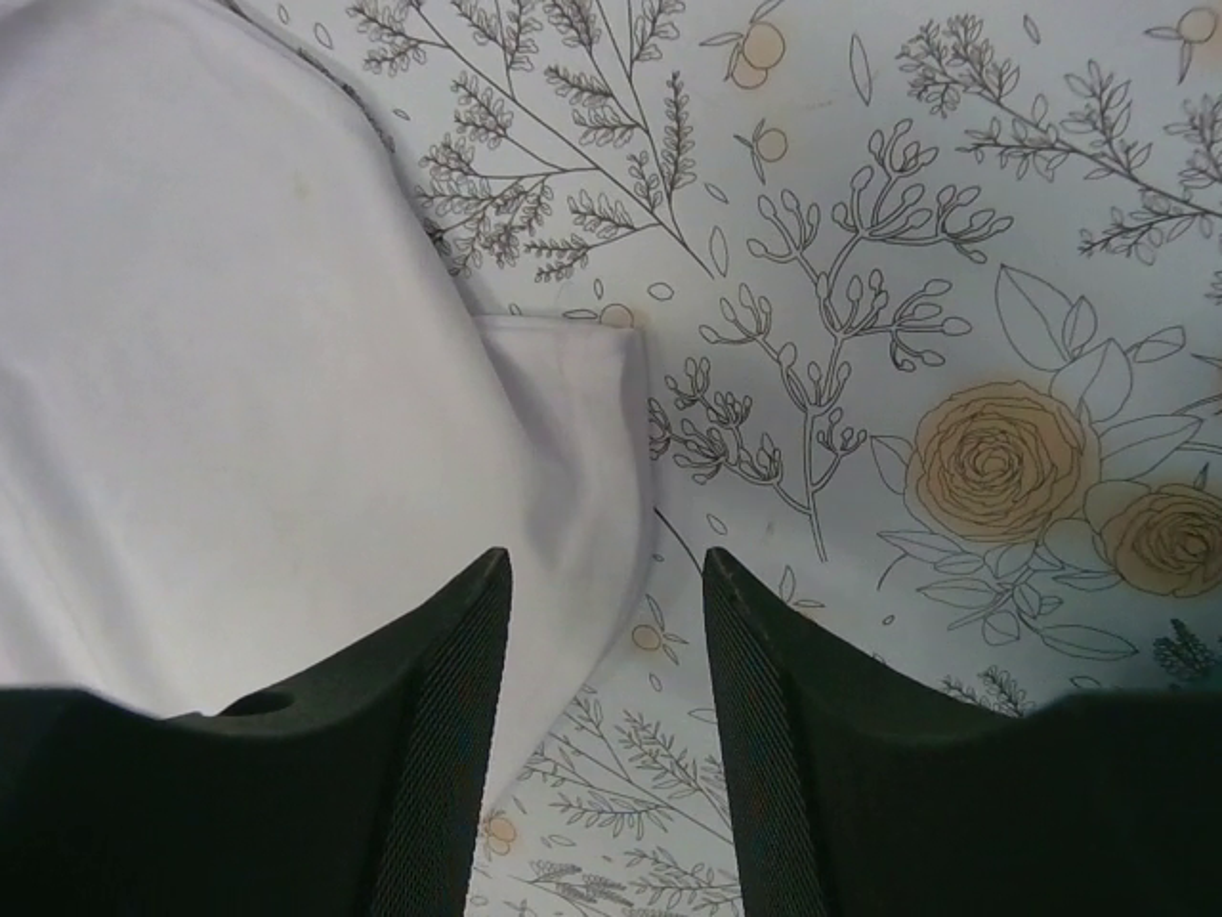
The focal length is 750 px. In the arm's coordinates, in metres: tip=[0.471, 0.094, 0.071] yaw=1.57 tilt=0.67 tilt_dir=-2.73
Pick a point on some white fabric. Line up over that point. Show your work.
White fabric: pixel (270, 434)
Spot straight below the gripper: (669, 487)
Gap right in the picture ≈ -0.130 m
Gap up in the picture ≈ 0.005 m
Picture right, in the arm's axes = (cos(yaw), sin(yaw)) = (cos(1.57), sin(1.57)) = (0.001, 1.000)
Picture up, in the arm's axes = (-sin(yaw), cos(yaw)) = (-1.000, 0.001)
Move = gap right · picture right + gap up · picture up = -0.130 · (0.001, 1.000) + 0.005 · (-1.000, 0.001) = (-0.005, -0.130) m
Target = tip + move = (0.471, 0.094) + (-0.005, -0.130) = (0.466, -0.036) m
Distance to move = √((-0.005)² + (-0.130)²) = 0.130 m
Already lined up (within 0.02 m)? 0.130 ≥ 0.02, so no
